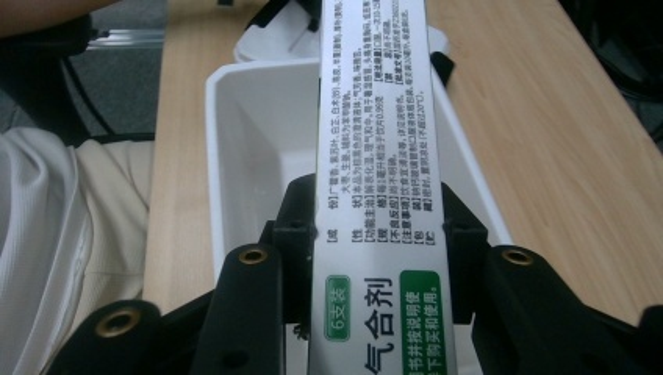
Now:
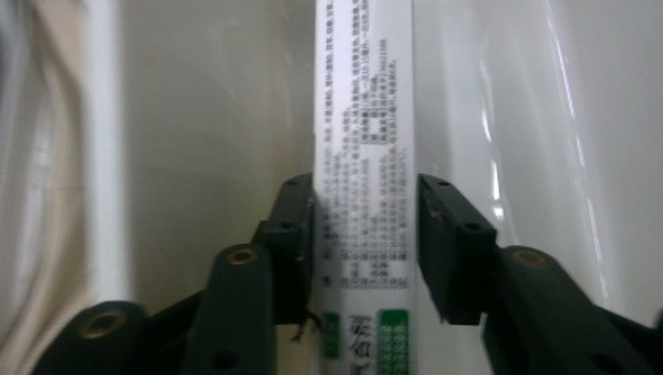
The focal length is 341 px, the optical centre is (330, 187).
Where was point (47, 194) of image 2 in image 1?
[79, 276]
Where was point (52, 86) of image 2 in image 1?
[90, 205]
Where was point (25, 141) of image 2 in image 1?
[71, 239]
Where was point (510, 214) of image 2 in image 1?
hidden
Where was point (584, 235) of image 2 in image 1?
hidden
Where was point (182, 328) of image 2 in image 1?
on the gripper
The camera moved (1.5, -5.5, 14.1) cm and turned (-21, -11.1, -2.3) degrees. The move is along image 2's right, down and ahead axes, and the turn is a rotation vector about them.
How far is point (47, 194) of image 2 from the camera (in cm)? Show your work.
Match in image 1: (79, 276)
Lens distortion: small
Corrected for the turn = (79, 276) rotated by (21, 11.1, 2.3) degrees = (173, 138)
Disparity in x = 173 - 47 = 126 px
Pixels from centre = 173 - 330 = -157 px
Depth = (focal length * move right - pixels from centre * move ahead) / disparity = (341 * 1.5 - (-157) * 14.1) / 126 = (511.5 - (-2213.7)) / 126 = 2725.2 / 126 = 21.6 cm
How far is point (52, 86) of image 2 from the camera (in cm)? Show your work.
Match in image 1: (90, 205)
Lens distortion: small
Corrected for the turn = (90, 205) rotated by (21, 11.1, 2.3) degrees = (171, 73)
Disparity in x = 171 - 52 = 119 px
Pixels from centre = 171 - 330 = -159 px
Depth = (focal length * move right - pixels from centre * move ahead) / disparity = (341 * 1.5 - (-159) * 14.1) / 119 = (511.5 - (-2241.9)) / 119 = 2753.4 / 119 = 23.1 cm
